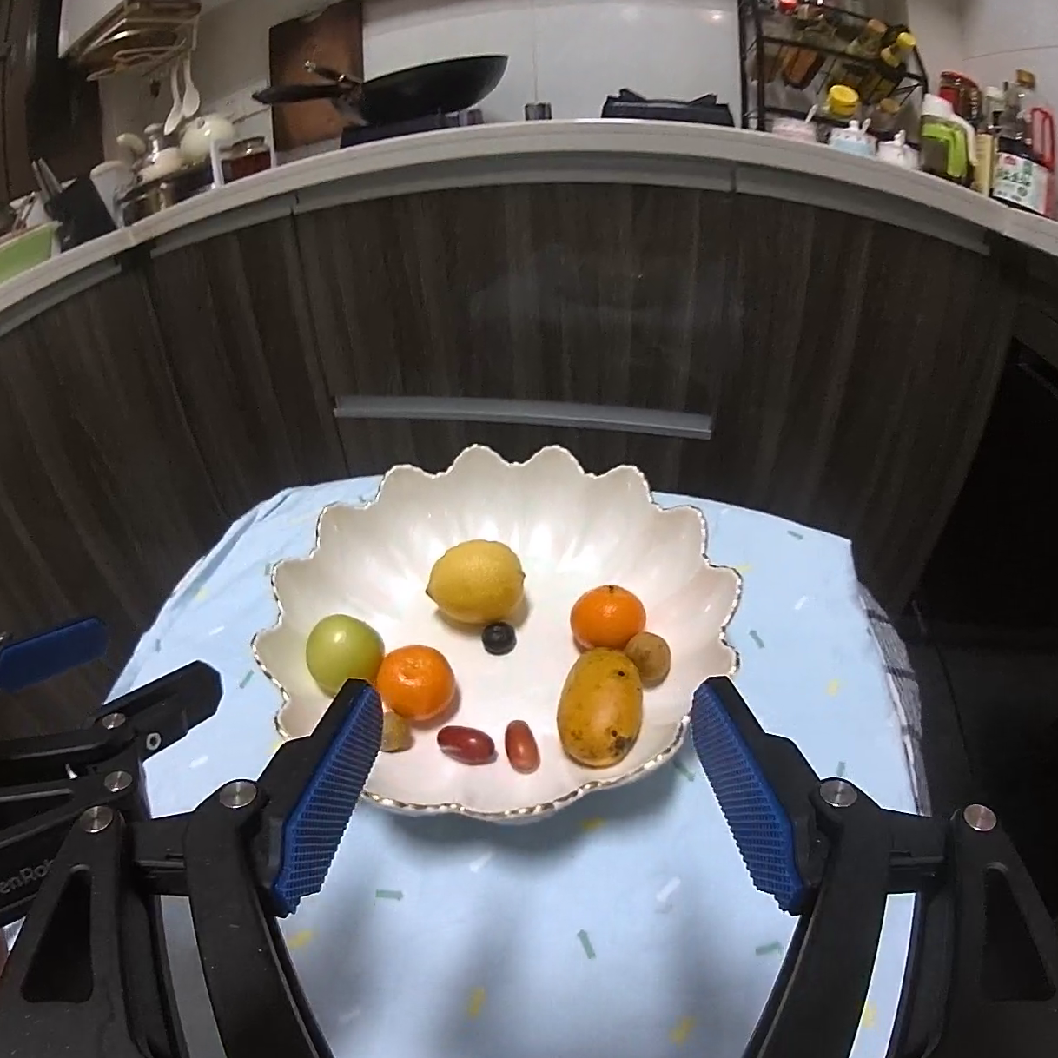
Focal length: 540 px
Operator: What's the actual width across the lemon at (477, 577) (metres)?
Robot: around 0.06 m
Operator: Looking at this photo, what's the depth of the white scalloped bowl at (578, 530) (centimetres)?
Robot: around 39 cm
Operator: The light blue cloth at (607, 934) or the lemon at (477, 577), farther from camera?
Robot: the lemon
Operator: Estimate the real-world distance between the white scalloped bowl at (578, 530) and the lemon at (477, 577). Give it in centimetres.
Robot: around 10 cm
